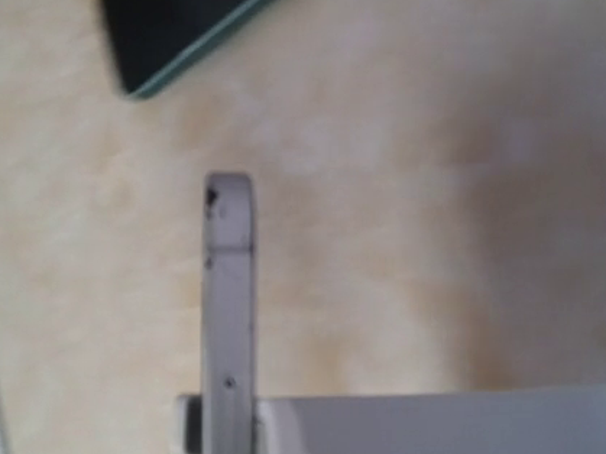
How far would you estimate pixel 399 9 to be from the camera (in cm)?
25.3

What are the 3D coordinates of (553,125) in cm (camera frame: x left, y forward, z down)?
(-7.6, 21.8, -3.1)

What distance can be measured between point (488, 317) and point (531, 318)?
0.01 meters

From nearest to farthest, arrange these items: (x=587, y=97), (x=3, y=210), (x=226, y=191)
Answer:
(x=226, y=191) → (x=587, y=97) → (x=3, y=210)

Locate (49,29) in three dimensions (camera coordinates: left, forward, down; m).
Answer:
(0.131, 0.363, -0.103)

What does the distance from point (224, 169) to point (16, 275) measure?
133 mm

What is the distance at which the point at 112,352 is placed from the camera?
30.5cm

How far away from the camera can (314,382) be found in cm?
25.1

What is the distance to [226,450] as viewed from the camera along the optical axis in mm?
98

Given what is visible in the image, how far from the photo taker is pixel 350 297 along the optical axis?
0.25 metres

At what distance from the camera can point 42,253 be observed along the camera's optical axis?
1.114 feet

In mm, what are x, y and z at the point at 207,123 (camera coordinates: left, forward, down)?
(38, 293, -42)

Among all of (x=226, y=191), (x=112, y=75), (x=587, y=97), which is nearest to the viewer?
(x=226, y=191)

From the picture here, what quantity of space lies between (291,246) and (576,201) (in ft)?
0.33

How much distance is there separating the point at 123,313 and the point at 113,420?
0.04 meters

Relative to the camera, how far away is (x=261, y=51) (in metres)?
0.28

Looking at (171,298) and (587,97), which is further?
(171,298)

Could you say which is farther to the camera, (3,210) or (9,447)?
(3,210)

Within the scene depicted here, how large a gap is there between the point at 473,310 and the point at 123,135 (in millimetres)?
176

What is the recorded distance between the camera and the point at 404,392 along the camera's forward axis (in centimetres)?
23.2

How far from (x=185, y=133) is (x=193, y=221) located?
38 millimetres

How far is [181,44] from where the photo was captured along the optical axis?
297 mm
